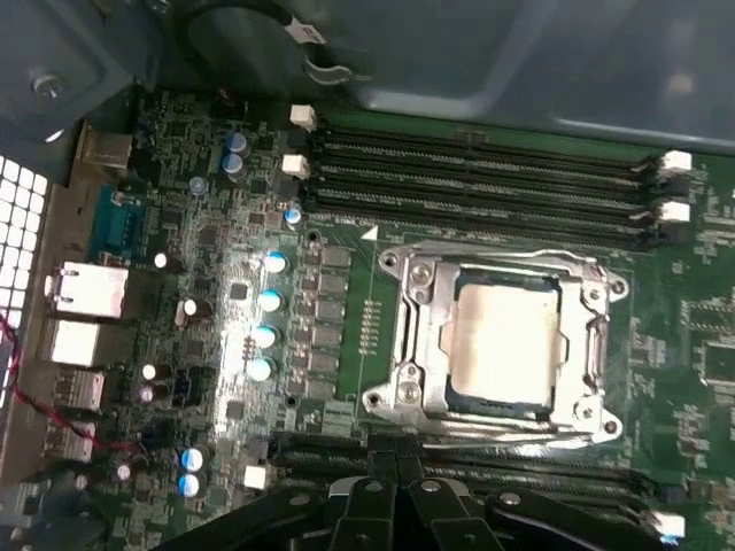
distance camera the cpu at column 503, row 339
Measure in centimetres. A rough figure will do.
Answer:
approx. 18 centimetres
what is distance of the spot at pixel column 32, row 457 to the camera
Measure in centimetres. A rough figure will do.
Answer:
approx. 16 centimetres
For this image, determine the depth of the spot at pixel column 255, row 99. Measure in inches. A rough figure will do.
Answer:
approx. 8 inches
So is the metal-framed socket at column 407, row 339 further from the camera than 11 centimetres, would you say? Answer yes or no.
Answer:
yes
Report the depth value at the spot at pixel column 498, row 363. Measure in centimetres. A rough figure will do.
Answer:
approx. 18 centimetres
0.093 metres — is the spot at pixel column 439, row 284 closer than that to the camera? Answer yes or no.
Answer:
no
